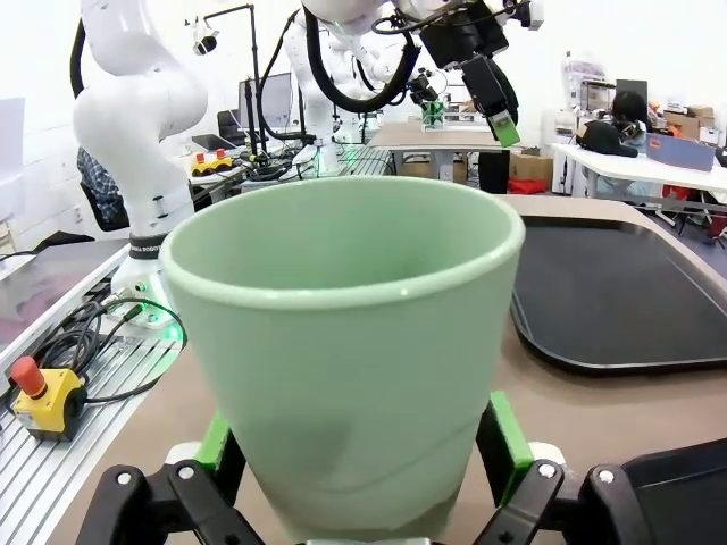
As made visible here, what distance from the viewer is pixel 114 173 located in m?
0.502

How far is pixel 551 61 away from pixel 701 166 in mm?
3763

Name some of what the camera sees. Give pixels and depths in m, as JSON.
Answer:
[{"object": "tumbler", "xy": [341, 342], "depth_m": 0.063}]

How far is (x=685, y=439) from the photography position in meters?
0.194

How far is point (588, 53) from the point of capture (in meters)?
3.764

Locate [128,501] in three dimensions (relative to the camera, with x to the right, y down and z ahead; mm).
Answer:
(-54, 50, 73)

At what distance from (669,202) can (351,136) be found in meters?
2.711

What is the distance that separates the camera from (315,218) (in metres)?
0.125

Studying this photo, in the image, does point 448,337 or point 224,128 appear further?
point 224,128

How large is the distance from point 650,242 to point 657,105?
4416 millimetres

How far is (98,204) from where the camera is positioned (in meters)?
2.017

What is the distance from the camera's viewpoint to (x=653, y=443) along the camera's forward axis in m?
0.200

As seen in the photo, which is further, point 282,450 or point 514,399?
point 514,399

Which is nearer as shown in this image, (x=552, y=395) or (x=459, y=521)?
(x=459, y=521)

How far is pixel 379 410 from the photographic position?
0.235 feet

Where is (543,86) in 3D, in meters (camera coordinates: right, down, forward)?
(2.130, -2.324, 4.182)

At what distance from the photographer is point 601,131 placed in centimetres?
123.2

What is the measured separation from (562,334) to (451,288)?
11.63 inches
